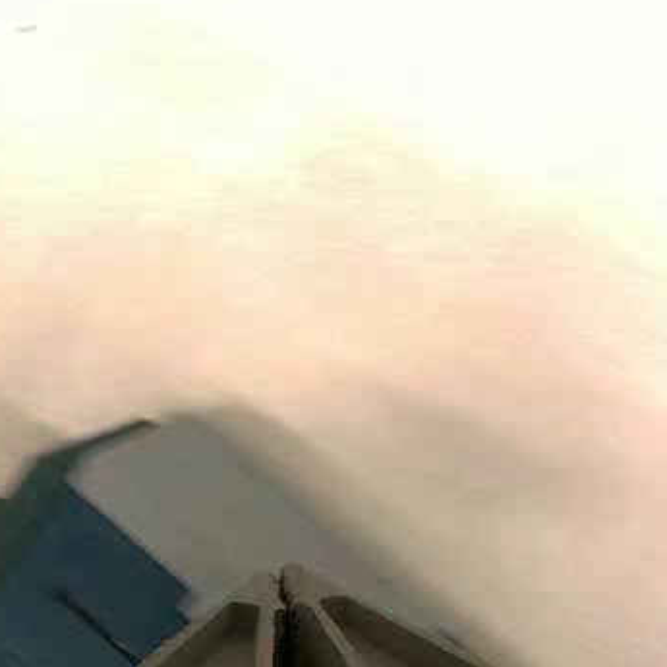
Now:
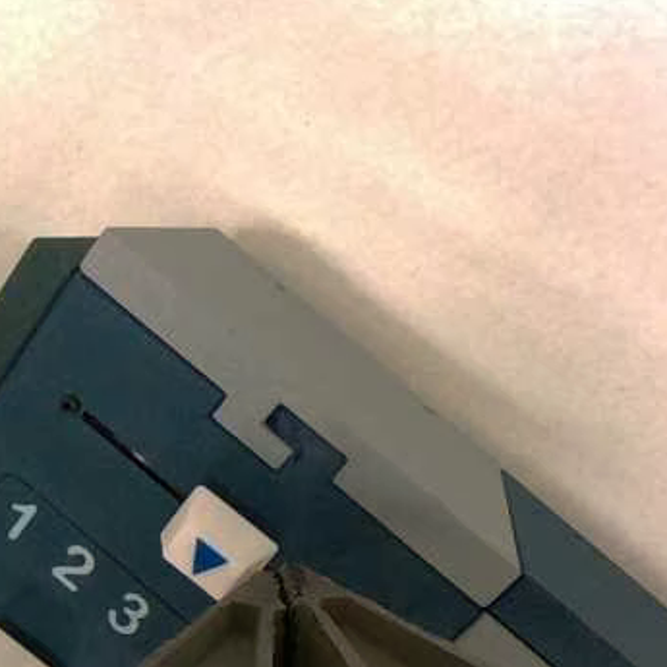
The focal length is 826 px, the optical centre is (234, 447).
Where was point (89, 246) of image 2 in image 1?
[81, 463]
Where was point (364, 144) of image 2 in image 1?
[323, 341]
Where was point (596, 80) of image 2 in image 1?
[520, 297]
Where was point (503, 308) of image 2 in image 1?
[445, 485]
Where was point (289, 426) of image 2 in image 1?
hidden
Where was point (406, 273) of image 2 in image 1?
[361, 452]
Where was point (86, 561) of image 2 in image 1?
out of view
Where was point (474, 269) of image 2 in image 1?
[419, 451]
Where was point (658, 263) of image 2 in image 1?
[577, 452]
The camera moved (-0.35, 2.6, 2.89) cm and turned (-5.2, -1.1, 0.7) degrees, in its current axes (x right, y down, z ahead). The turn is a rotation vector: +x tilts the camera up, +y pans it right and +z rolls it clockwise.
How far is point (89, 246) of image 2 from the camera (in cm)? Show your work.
Same point in image 1: (81, 463)
Lens distortion: small
Without the rotation = (81, 463) rotated by (5.2, 1.1, -0.7) degrees = (97, 390)
Disparity in y = 390 - 246 = 144 px
Pixels from centre = 390 - 447 = -57 px
Depth = (focal length * move down - pixels from centre * move ahead) / disparity = (826 * 2.6 - (-57) * 2.89) / 144 = (2147.6 - (-164.73)) / 144 = 2312.33 / 144 = 16.1 cm
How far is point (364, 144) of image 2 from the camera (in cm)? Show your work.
Same point in image 1: (323, 341)
Lens distortion: small
Without the rotation = (323, 341) rotated by (5.2, 1.1, -0.7) degrees = (339, 262)
Disparity in y = 262 - 144 = 118 px
Pixels from centre = 262 - 447 = -185 px
Depth = (focal length * move down - pixels from centre * move ahead) / disparity = (826 * 2.6 - (-185) * 2.89) / 118 = (2147.6 - (-534.65)) / 118 = 2682.25 / 118 = 22.7 cm
